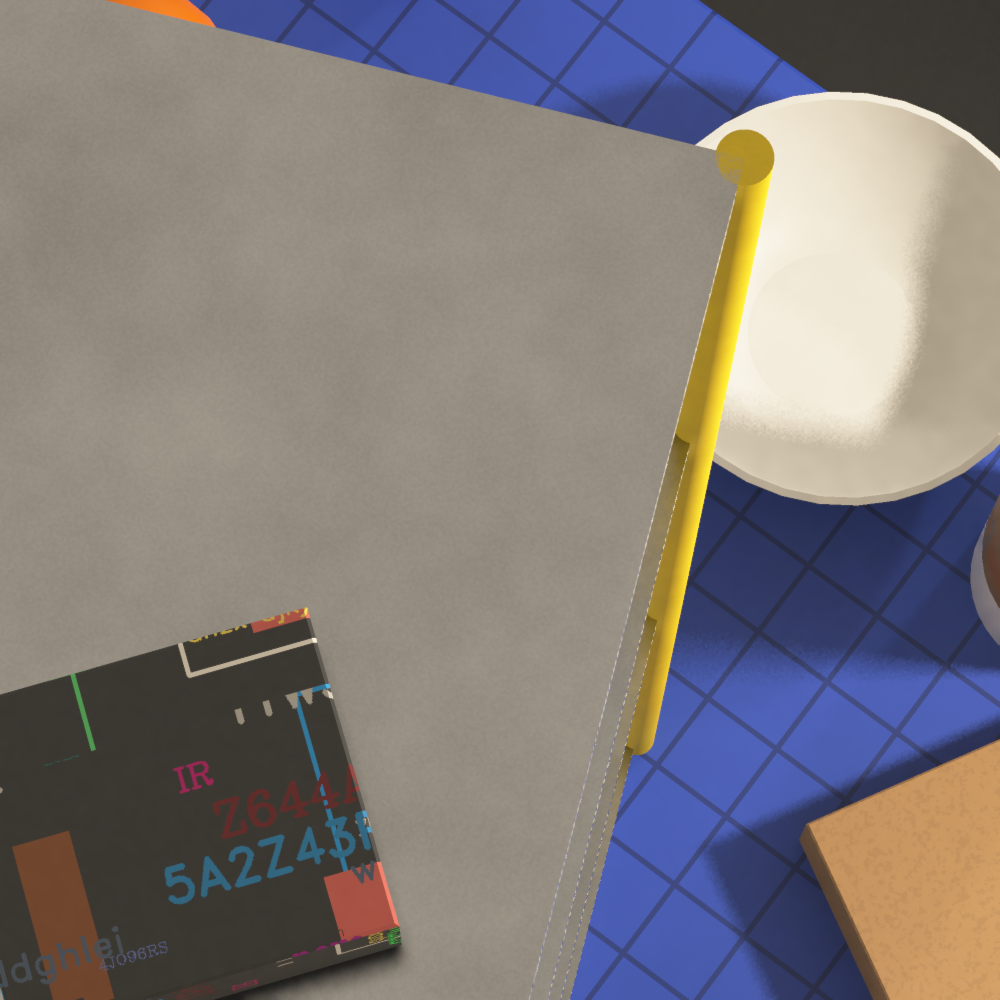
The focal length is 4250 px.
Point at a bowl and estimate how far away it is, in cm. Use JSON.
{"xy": [866, 304], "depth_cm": 166.2}
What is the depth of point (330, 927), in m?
0.88
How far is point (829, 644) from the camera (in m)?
1.63
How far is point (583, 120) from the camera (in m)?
0.96
